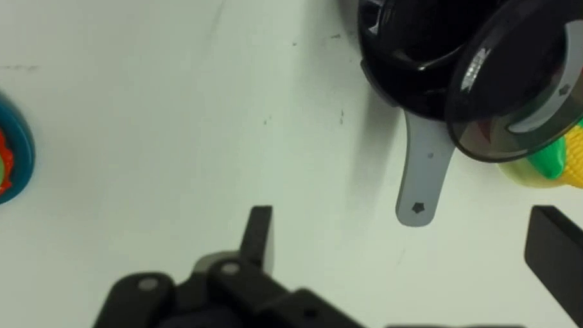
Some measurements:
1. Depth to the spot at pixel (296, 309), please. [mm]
93mm
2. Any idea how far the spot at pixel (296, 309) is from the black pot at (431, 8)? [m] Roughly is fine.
0.26m
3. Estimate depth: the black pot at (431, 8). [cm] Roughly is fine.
30cm
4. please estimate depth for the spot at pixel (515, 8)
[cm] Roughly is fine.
22cm
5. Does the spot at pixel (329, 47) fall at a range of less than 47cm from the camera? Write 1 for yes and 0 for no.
1
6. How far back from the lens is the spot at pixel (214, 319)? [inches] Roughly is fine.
4in
